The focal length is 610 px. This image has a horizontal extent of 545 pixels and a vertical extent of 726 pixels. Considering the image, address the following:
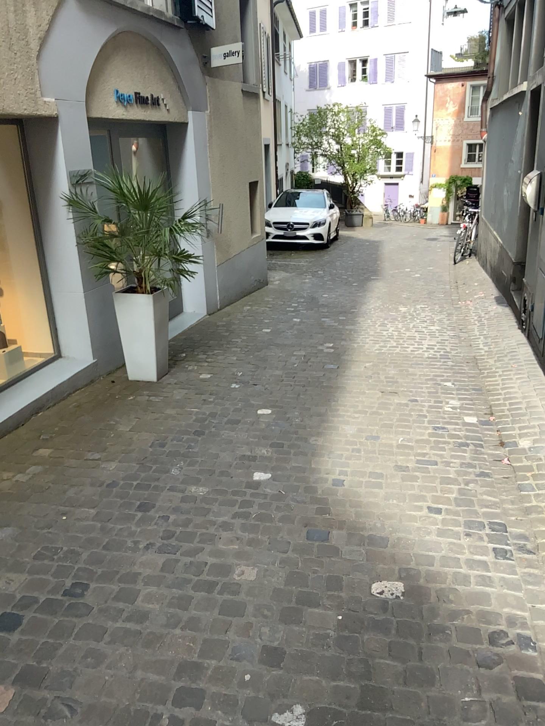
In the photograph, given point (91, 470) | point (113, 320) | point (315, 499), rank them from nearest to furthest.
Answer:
point (315, 499) < point (91, 470) < point (113, 320)

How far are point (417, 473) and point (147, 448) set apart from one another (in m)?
1.52

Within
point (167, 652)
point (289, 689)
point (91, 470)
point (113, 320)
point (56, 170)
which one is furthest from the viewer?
point (113, 320)

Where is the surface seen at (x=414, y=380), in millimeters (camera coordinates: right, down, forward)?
(1081, 189, 4574)

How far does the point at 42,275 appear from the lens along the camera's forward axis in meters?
4.57

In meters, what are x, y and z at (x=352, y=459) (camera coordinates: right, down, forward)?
(0.45, 0.58, 3.35)

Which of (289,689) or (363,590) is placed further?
(363,590)

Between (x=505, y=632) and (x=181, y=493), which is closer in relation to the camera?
(x=505, y=632)

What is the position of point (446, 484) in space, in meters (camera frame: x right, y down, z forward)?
(0.88, 0.66, 3.06)

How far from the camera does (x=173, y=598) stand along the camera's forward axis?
2.25m

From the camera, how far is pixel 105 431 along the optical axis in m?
3.73

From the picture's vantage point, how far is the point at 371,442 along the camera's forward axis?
3.56m

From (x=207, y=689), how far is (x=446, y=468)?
183 centimetres

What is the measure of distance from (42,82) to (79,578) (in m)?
3.17

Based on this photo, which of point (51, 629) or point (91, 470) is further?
point (91, 470)

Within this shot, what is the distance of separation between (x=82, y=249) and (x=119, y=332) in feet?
2.18

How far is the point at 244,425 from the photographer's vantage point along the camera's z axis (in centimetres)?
382

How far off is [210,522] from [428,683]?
1.20 meters

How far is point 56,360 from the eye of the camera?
183 inches

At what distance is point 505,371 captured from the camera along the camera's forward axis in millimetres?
4664

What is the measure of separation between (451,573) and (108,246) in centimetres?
330

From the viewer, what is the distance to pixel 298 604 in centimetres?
222

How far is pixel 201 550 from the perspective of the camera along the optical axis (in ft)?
8.34
